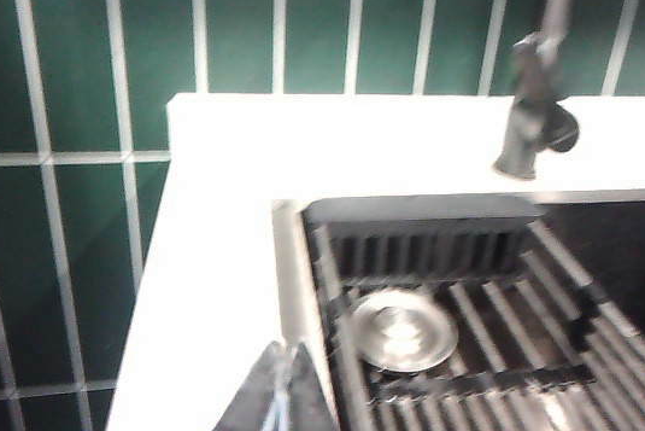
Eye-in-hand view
Input: Which side would I find the round metal drain cover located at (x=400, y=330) on relative to my fingers, left or right?
[a] left
[b] right
Output: [b]
Input: How much further along its pointing direction must the tool tip go to reach the level of the round metal drain cover?
[a] 38.0 cm
[b] 8.5 cm
[c] 23.1 cm
[d] 14.0 cm
Output: [c]
